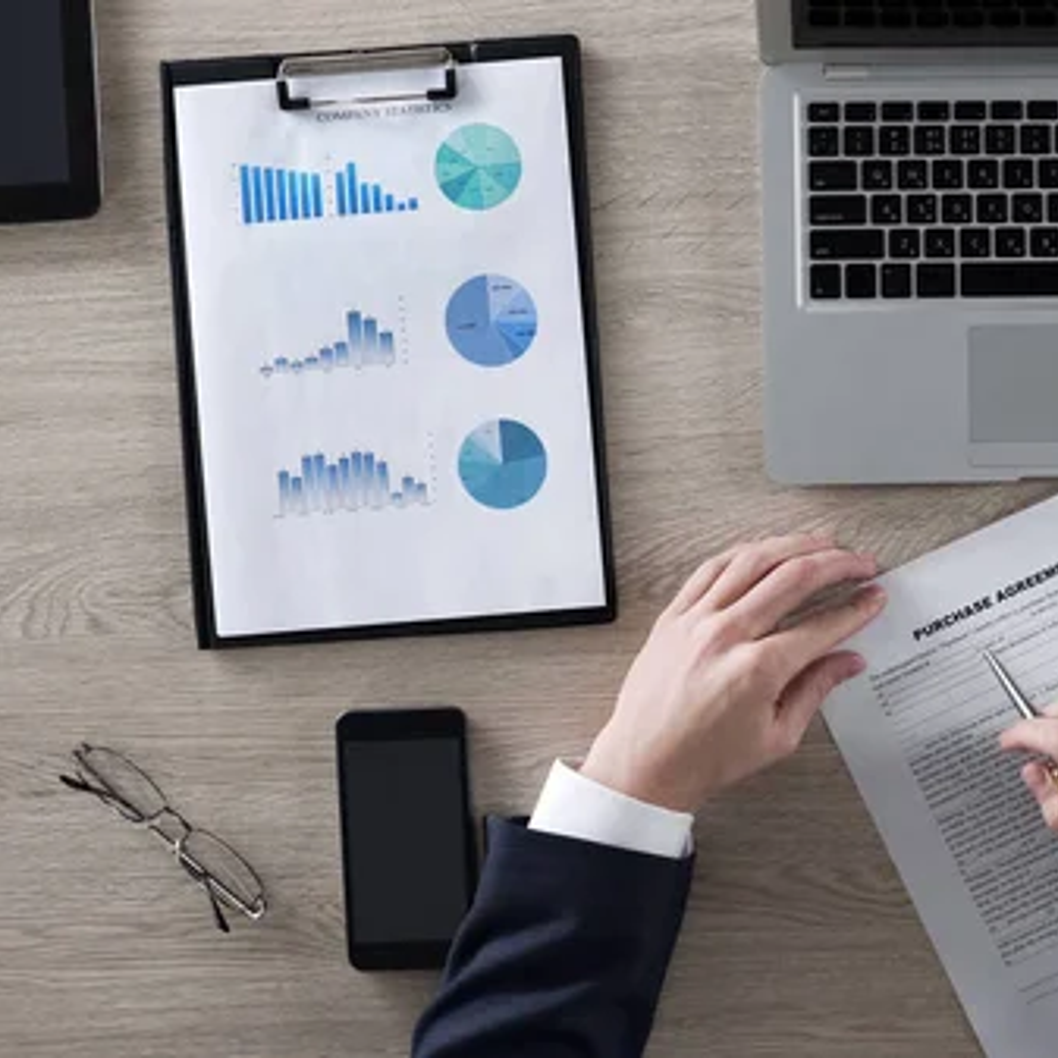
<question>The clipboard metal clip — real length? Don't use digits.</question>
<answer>nine centimetres</answer>
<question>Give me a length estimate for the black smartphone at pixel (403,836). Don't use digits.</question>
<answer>fourteen centimetres</answer>
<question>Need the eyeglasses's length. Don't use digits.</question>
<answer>thirteen centimetres</answer>
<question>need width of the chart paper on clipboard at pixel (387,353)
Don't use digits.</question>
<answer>twenty-two centimetres</answer>
